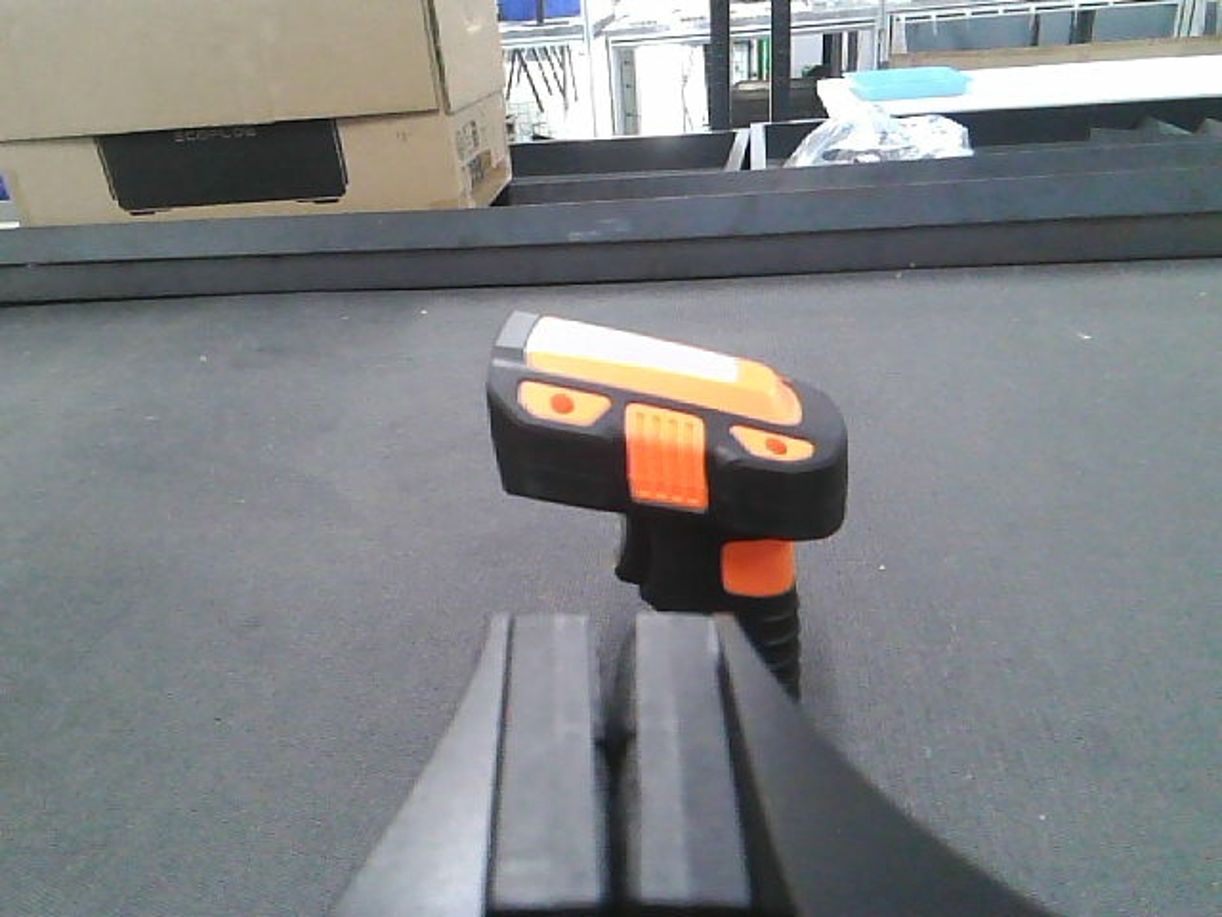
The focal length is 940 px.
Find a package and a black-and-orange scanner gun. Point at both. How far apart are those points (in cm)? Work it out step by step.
Package: pixel (863, 134), depth ~ 157.6 cm
Black-and-orange scanner gun: pixel (718, 453), depth ~ 24.4 cm
Difference in the image plane ~ 63.4 cm
Depth difference = 157.6 - 24.4 = 133.2 cm
Straight-line distance = sqrt(difference in the image plane**2 + depth difference**2) = sqrt(63.4**2 + 133.2**2) = 147.5 cm
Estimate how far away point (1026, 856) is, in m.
0.312
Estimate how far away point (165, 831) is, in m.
0.352
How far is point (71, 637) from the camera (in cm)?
46.6
